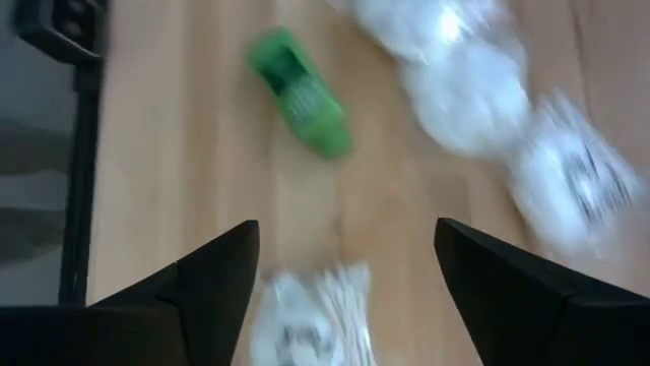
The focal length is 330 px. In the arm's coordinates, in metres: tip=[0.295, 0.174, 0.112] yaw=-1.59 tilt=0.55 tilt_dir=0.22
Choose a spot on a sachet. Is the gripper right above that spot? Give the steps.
Sachet: pixel (309, 320)
Going straight down, the gripper lands at: (363, 239)
Offset right in the image ≈ -0.030 m
Offset up in the image ≈ -0.046 m
Image right, in the arm's axes = (cos(yaw), sin(yaw)) = (cos(-1.59), sin(-1.59)) = (-0.019, -1.000)
Image up, in the arm's axes = (-sin(yaw), cos(yaw)) = (1.000, -0.019)
Move = offset right × image right + offset up × image up = -0.030 × (-0.019, -1.000) + (-0.046) × (1.000, -0.019) = (-0.045, 0.031) m
Goal = tip + move = (0.295, 0.174) + (-0.045, 0.031) = (0.250, 0.205) m
Distance to move = √((-0.045)² + 0.031²) = 0.055 m
Lined up (within 0.02 m)? 0.055 ≥ 0.02, so no
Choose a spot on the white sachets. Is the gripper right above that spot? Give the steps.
White sachets: pixel (477, 75)
Going straight down, the gripper lands at: (363, 239)
Offset right in the image ≈ 0.077 m
Offset up in the image ≈ 0.105 m
Image right, in the arm's axes = (cos(yaw), sin(yaw)) = (cos(-1.59), sin(-1.59)) = (-0.019, -1.000)
Image up, in the arm's axes = (-sin(yaw), cos(yaw)) = (1.000, -0.019)
Move = offset right × image right + offset up × image up = 0.077 × (-0.019, -1.000) + 0.105 × (1.000, -0.019) = (0.104, -0.079) m
Goal = tip + move = (0.295, 0.174) + (0.104, -0.079) = (0.399, 0.095) m
Distance to move = √(0.104² + (-0.079)²) = 0.131 m
Lined up (within 0.02 m)? 0.131 ≥ 0.02, so no
